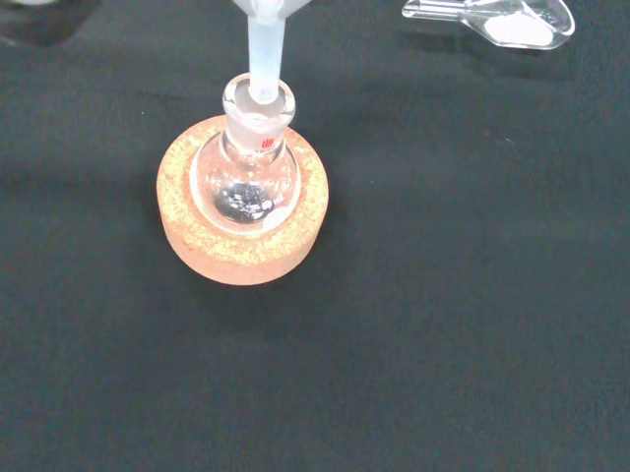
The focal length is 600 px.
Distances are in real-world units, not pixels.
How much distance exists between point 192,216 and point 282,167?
0.04 metres

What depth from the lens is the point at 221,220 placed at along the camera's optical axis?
10.33 inches

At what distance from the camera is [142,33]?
0.33m

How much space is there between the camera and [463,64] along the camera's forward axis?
36.0cm

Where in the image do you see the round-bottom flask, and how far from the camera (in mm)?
(247, 182), 254 mm

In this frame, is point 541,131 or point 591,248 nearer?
point 591,248

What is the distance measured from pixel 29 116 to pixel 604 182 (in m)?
0.31

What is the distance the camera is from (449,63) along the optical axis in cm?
35.9

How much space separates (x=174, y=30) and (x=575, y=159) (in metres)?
0.24

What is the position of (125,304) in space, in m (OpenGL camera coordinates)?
(-0.087, -0.031, -0.274)

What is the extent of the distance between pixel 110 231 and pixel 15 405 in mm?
85

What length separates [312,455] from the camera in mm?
262

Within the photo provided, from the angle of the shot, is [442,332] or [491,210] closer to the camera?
[442,332]

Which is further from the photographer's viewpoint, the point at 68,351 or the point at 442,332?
the point at 442,332

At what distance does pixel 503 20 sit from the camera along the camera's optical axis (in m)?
0.37

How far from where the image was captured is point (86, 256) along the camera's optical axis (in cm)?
28.0

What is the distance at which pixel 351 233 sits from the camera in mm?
306

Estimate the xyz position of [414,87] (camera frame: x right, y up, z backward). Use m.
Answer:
(0.056, 0.087, -0.348)
